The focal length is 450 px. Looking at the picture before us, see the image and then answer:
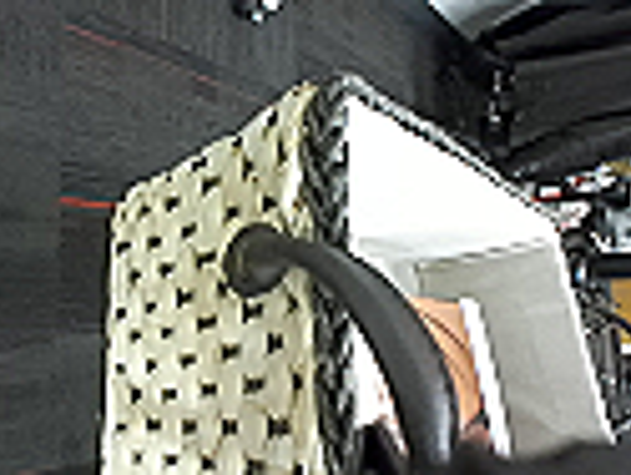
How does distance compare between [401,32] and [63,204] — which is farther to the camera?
[401,32]

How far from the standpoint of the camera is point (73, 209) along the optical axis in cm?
77.9

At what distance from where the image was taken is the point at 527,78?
144.8cm

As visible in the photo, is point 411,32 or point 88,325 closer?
point 88,325

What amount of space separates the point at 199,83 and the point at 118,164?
0.284 metres

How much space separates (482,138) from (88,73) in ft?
5.282

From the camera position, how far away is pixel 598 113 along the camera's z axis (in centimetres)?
131.7

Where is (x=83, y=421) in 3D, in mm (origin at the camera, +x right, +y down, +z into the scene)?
(-393, 312, 751)

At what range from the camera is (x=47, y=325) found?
0.727 m

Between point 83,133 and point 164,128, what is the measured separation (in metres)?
0.169

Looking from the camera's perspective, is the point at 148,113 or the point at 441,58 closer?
the point at 148,113

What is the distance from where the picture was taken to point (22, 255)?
0.712m

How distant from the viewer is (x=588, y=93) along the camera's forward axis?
1.338 meters

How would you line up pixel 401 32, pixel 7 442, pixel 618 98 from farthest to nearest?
pixel 401 32 > pixel 618 98 > pixel 7 442

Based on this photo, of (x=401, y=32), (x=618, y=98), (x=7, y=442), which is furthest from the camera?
(x=401, y=32)

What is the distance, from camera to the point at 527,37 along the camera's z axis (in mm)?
1494

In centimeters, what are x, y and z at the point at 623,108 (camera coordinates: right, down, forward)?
(86.6, -36.2, 128.3)

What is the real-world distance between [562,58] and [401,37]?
1.944ft

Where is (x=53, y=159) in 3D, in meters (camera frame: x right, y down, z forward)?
(-0.443, -0.132, 0.762)

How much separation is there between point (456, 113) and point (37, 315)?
1836 millimetres

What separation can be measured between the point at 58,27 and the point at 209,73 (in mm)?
325

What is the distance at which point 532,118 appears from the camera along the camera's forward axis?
4.667ft

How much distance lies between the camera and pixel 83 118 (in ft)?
2.646
